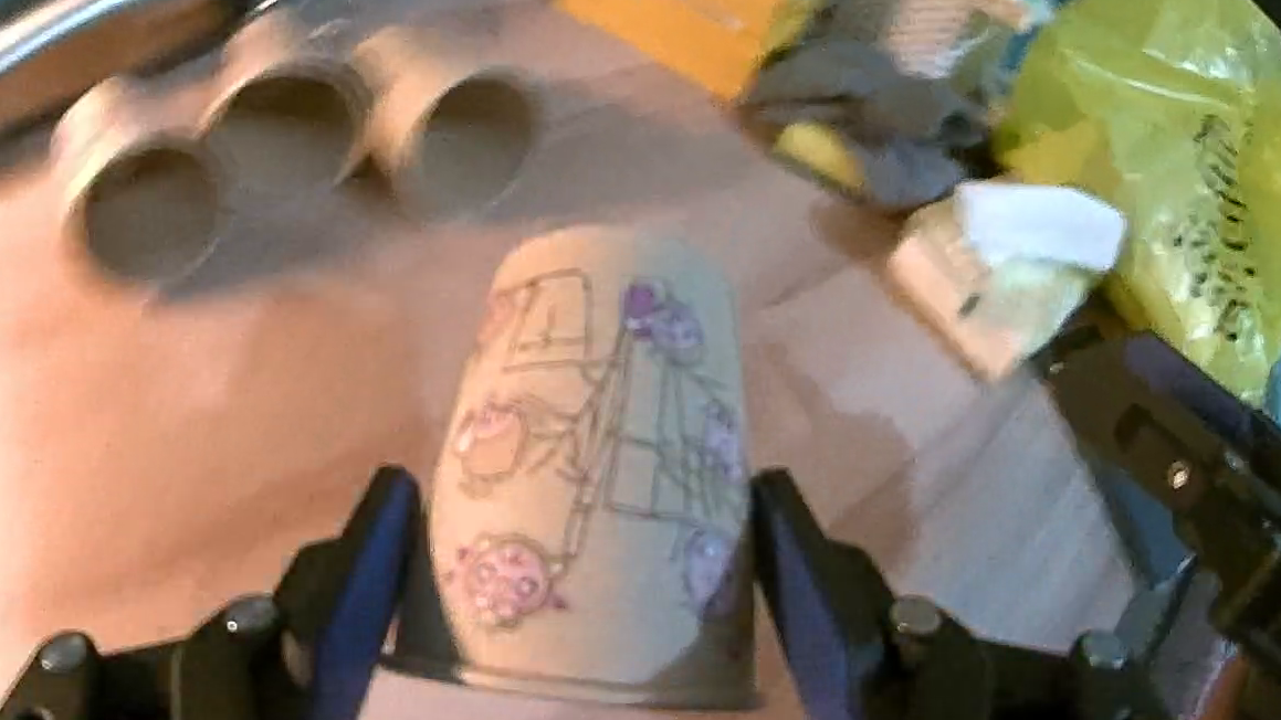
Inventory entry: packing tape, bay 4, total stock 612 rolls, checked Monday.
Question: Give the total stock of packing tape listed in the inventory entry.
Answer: 612 rolls

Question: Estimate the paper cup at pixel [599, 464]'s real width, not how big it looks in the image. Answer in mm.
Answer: approx. 50 mm

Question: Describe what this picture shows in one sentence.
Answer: A gripper's two dark jaws are around an upside-down, cup-like object with line drawings on it, above a pinkish-brown surface with three open round containers, a yellow-green plastic bag and other clutter.

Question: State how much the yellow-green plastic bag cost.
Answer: Can't tell its price from the photo.

